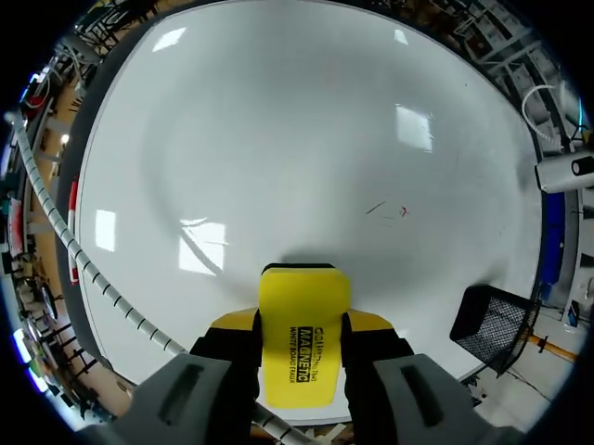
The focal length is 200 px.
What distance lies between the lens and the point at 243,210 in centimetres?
13.8

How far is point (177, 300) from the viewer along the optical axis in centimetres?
13.5

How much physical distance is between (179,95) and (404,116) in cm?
21.6

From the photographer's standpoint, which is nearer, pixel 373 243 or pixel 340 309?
pixel 340 309

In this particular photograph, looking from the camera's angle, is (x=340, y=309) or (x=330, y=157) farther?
(x=330, y=157)

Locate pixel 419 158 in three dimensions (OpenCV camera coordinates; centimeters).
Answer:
(10.9, -6.3, 14.9)

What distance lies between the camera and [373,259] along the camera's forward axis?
147 mm

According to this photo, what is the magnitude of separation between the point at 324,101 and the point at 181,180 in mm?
134

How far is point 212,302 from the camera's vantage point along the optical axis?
0.137 m

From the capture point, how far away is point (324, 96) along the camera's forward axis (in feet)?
0.459

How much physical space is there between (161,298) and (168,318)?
0.065ft

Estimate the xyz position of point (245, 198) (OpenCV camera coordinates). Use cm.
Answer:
(-4.1, -2.1, 13.8)

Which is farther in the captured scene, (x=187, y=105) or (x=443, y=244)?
(x=443, y=244)

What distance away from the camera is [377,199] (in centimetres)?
14.6

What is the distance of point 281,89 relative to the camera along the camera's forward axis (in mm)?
137

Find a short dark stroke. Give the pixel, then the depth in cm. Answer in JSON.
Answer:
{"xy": [374, 208], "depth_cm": 14.6}

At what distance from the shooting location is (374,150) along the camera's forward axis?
14.5 cm

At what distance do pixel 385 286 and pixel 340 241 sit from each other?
58mm
